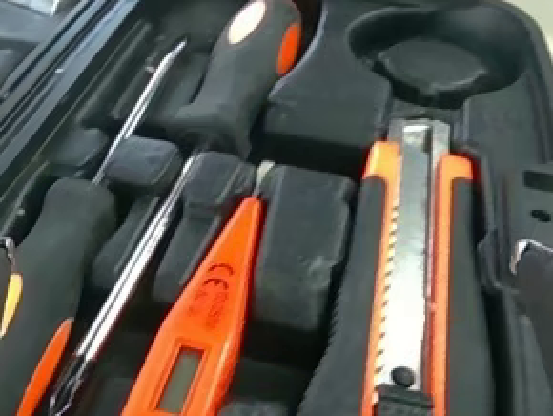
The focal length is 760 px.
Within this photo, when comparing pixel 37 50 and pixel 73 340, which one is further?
pixel 37 50

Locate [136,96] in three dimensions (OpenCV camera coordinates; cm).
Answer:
(-4.6, -3.6, 24.2)

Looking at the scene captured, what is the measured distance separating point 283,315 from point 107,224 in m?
0.051

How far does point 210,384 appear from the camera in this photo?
152 millimetres

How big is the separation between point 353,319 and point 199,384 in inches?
1.47

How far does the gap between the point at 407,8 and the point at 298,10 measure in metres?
0.038

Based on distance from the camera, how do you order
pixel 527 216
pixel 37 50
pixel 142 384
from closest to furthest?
pixel 142 384 → pixel 527 216 → pixel 37 50

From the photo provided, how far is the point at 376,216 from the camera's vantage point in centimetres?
19.3

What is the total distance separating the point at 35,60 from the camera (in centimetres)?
23.0

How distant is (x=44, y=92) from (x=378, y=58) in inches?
4.45

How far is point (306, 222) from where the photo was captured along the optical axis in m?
0.188

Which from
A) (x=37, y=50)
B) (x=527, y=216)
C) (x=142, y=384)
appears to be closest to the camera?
(x=142, y=384)

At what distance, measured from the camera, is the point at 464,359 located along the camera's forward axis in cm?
16.2

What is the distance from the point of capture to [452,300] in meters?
0.175

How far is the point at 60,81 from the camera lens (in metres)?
0.222

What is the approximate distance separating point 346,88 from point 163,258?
86 mm

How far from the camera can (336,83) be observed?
0.780ft

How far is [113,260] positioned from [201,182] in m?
0.032

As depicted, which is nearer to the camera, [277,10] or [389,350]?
[389,350]

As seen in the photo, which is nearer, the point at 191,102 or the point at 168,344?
the point at 168,344

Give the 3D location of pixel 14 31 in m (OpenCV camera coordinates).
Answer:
(-0.090, -0.061, 0.253)

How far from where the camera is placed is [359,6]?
10.69 inches

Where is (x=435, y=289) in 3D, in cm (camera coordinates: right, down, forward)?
(3.6, 1.9, 17.7)
